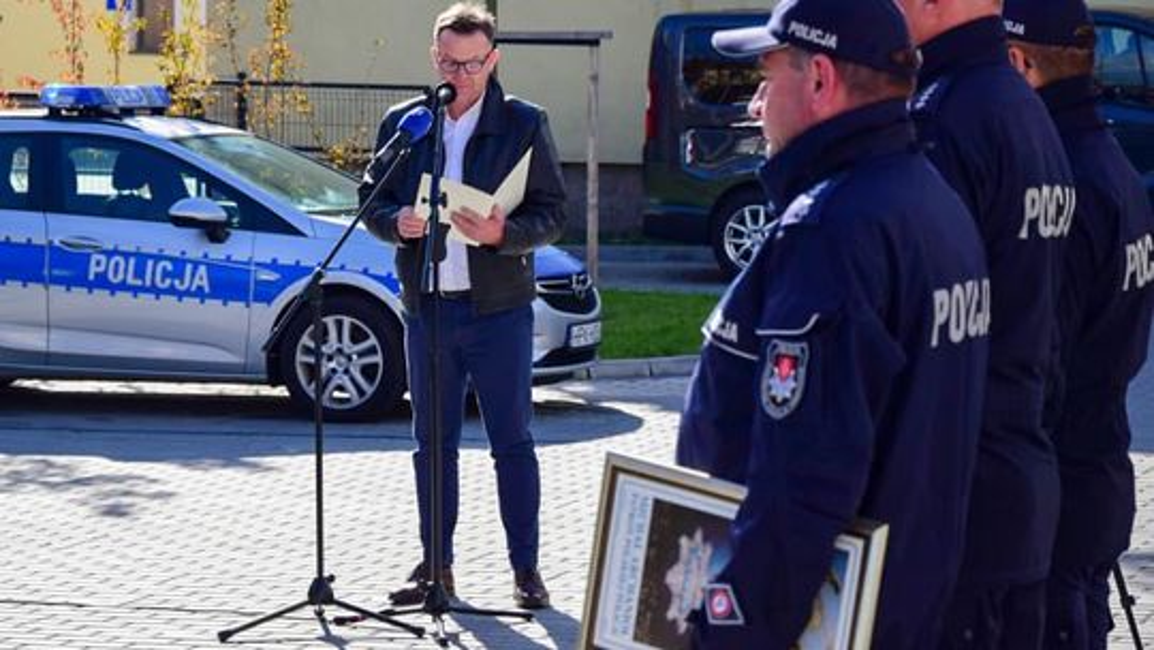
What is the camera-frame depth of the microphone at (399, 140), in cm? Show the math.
Opposite edges: (430, 109), (367, 175)
Physical span across the view: about 29.3 cm
Apparent span = sqrt((430 - 367)^2 + (175 - 109)^2) = 91 px
Focal length: about 2400 px
Distance = focal length * physical span / apparent span = 2400 * 29.3 / 91 = 772.7 cm
